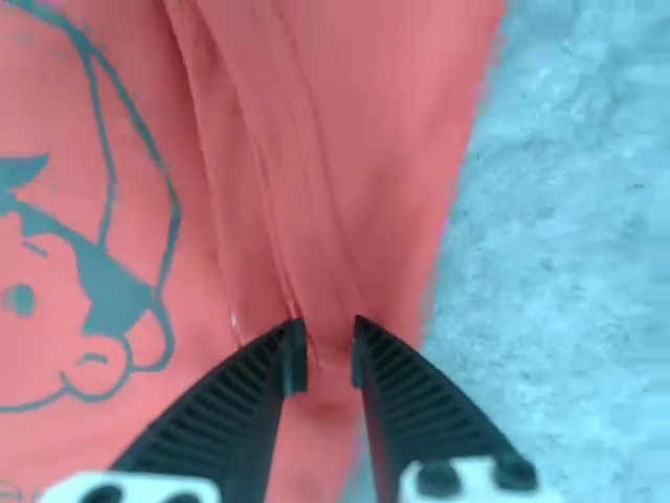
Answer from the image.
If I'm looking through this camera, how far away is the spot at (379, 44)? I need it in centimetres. Close to 11.4 cm.
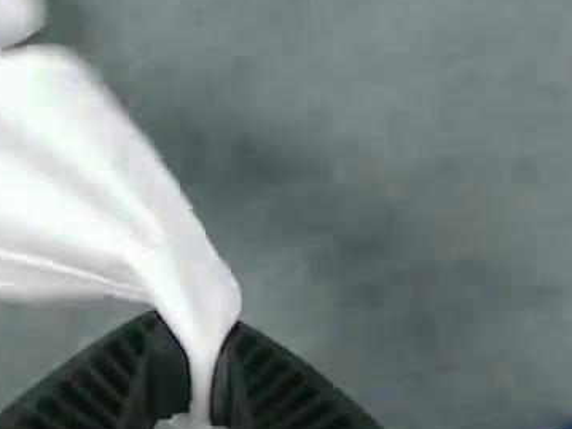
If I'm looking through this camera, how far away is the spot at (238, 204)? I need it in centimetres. Close to 29.3 cm.
